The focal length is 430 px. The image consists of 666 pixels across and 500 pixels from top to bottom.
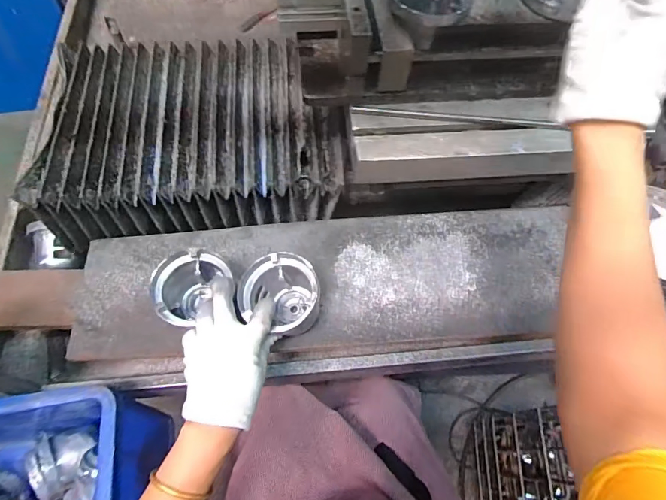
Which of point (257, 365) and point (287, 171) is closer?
point (257, 365)

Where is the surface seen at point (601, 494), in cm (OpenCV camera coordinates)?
(16.6, 15.0, 26.9)

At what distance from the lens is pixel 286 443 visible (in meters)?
0.632

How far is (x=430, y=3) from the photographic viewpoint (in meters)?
0.480

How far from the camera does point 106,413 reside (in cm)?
48.1

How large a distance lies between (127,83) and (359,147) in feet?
1.189

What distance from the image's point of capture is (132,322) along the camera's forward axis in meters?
0.540

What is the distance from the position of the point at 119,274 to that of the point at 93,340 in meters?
0.087

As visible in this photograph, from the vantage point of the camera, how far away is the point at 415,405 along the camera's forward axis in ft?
2.601

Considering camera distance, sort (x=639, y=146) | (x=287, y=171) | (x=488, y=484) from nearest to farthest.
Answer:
(x=639, y=146)
(x=287, y=171)
(x=488, y=484)

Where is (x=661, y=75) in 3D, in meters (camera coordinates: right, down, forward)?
(0.186, -0.099, 0.239)

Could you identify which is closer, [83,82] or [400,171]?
[400,171]

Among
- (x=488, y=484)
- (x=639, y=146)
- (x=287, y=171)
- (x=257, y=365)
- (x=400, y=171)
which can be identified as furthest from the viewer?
(x=488, y=484)

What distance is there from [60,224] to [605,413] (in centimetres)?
60.7

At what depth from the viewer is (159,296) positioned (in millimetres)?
484

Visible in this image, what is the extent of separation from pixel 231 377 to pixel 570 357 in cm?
29.5

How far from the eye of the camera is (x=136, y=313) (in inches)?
21.73

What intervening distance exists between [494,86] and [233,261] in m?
0.392

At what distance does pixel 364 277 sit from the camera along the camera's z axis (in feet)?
1.892

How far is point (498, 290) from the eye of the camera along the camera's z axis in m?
0.580

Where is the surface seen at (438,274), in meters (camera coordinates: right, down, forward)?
(0.144, 0.033, 0.583)

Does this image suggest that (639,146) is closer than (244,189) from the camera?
Yes

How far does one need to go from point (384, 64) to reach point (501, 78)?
14.5 cm
